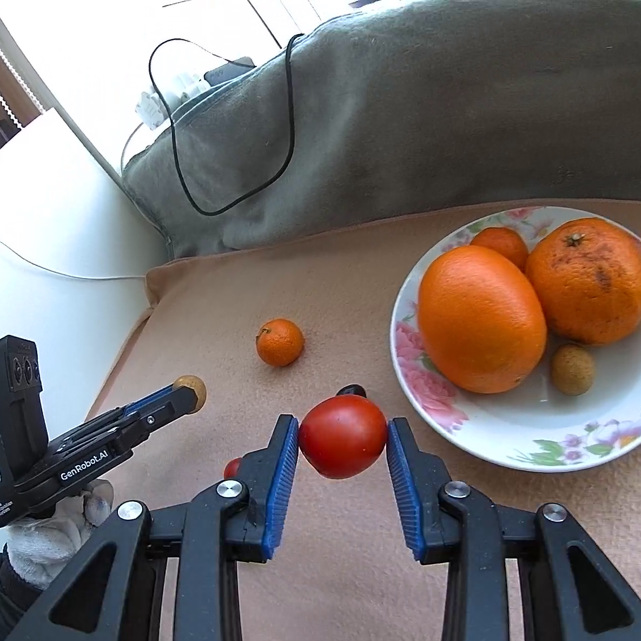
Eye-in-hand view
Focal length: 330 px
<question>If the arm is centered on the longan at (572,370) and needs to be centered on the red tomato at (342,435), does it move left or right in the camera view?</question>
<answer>left</answer>
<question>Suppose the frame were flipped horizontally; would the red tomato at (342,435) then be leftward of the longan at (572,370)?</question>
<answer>no</answer>
